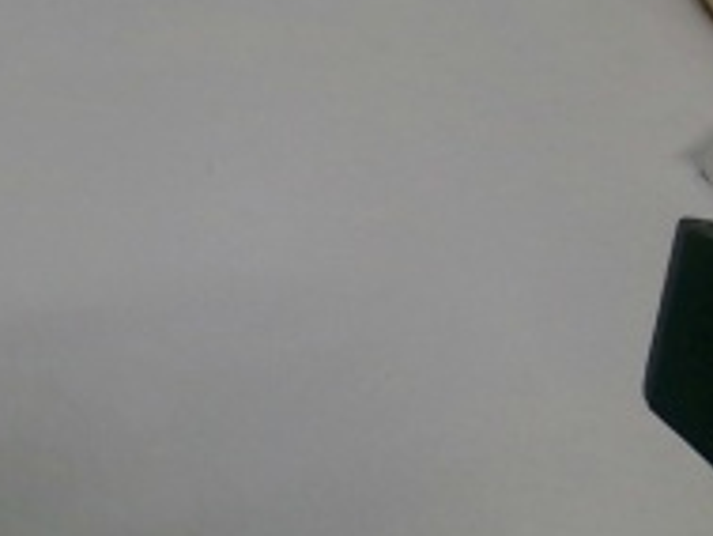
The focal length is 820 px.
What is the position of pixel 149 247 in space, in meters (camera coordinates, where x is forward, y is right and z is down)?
(0.214, -0.056, -0.005)

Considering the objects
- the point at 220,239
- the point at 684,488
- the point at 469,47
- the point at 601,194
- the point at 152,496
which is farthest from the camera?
the point at 469,47

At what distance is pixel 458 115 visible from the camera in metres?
0.307

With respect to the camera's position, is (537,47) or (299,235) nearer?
(299,235)

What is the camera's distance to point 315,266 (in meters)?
0.236

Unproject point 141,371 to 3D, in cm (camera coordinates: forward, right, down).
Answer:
(19.2, -5.2, 2.5)

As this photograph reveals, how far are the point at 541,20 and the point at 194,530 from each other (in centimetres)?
28.2

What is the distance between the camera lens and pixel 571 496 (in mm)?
229

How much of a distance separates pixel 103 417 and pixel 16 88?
0.105m

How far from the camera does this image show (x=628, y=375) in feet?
0.870

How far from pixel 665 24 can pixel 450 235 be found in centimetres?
22.1

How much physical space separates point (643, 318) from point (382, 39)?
0.135 m

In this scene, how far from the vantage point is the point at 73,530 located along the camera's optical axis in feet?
0.540

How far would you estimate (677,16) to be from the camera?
0.429 meters

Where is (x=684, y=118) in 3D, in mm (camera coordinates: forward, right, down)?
(373, 137, -64)

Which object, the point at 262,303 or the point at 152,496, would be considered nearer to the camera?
the point at 152,496

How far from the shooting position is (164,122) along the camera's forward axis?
0.795 ft

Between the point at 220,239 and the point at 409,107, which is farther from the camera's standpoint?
the point at 409,107

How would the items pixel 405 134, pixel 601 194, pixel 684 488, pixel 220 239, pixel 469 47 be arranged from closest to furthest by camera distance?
pixel 220 239
pixel 684 488
pixel 405 134
pixel 601 194
pixel 469 47

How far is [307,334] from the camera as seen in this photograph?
0.221 meters

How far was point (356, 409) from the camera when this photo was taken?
0.214m

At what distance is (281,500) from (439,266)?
9.6cm

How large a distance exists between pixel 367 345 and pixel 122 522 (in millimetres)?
84
